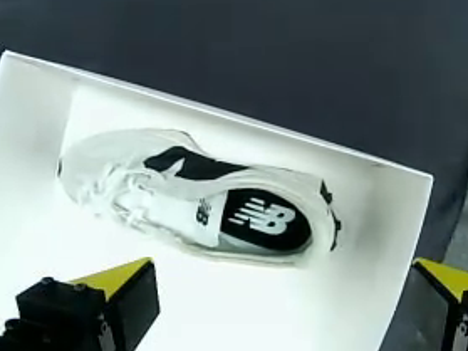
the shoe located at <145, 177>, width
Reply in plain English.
The shoe located at <145, 177> is approximately 7.7 cm in width.
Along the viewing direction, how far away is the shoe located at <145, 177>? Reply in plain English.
The depth of the shoe located at <145, 177> is 29.2 cm.
